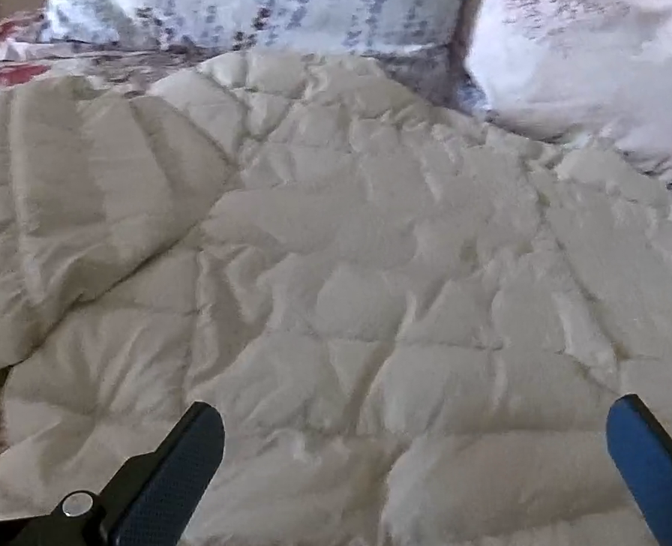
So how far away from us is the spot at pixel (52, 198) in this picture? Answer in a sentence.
Judging by eye, the spot at pixel (52, 198) is 17.9 cm from the camera.

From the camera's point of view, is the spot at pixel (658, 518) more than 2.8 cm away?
yes

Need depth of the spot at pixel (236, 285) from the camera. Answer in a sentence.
The range from the camera to the spot at pixel (236, 285) is 19.0 cm.

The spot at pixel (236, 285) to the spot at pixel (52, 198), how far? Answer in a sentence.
The actual distance between the spot at pixel (236, 285) and the spot at pixel (52, 198) is close to 9.6 cm.

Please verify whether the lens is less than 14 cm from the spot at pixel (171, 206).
no

